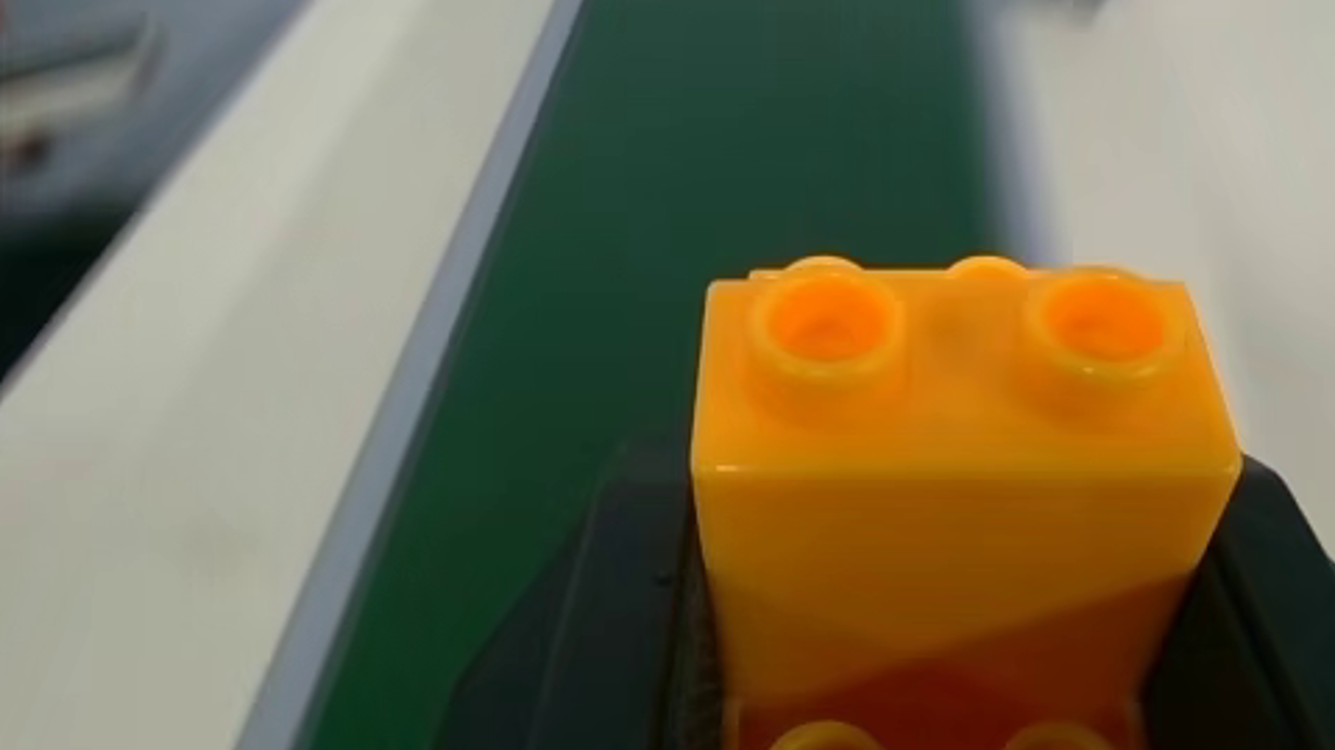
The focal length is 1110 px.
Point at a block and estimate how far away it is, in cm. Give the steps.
Position in the image: (951, 517)
Edges: (712, 598), (1180, 598)
Apparent span = 1180 - 712 = 468 px
Actual span ~ 3.2 cm
Depth = focal length * actual span / apparent span = 1110 * 3.2 / 468 = 7.6 cm
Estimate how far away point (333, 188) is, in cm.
30.9
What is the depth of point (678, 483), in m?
0.079
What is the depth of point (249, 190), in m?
0.309
